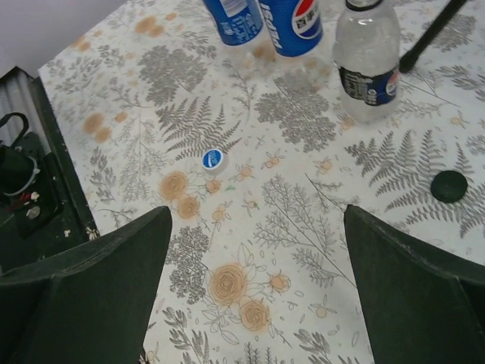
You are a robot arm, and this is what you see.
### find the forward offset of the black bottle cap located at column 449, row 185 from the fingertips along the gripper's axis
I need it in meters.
Around 0.10 m forward.

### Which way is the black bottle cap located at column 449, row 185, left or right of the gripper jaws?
The black bottle cap located at column 449, row 185? right.

